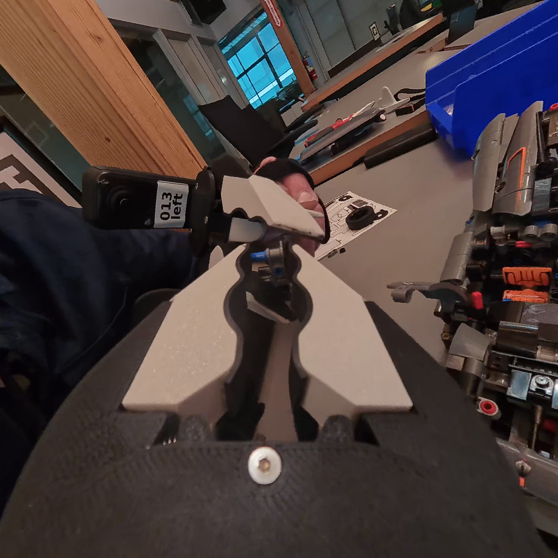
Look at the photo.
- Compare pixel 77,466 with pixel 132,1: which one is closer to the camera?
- Pixel 77,466.
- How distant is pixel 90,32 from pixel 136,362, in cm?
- 76.3 centimetres.
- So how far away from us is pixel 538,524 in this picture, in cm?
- 11.6 centimetres.
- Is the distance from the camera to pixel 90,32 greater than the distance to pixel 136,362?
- Yes.
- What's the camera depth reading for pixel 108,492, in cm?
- 4.6 centimetres.
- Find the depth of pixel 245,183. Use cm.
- 16.8 centimetres.
